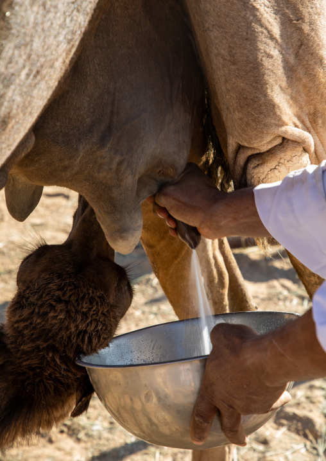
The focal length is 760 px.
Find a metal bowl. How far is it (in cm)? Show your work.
Pixel: (165, 377)
Opposite edges: (102, 400), (296, 316)
Size in the image = √((296 - 102)² + (400 - 316)²) = 211 px
Actual size ≈ 28.5 cm
Distance = focal length · actual size / size in the image = 760 · 28.5 / 211 = 102.7 cm
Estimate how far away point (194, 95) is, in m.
1.15
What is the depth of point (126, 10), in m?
1.00
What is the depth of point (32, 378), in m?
1.04
